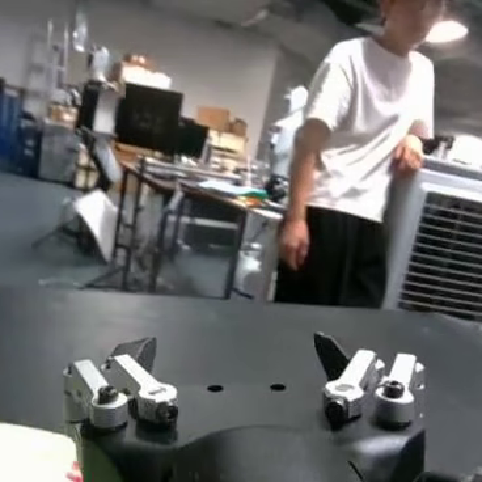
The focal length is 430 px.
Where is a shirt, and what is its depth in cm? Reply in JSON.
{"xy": [372, 88], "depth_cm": 126.2}
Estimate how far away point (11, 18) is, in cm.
692.8
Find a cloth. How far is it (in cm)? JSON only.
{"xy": [341, 277], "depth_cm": 125.2}
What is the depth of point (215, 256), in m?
4.11
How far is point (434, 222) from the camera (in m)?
1.39
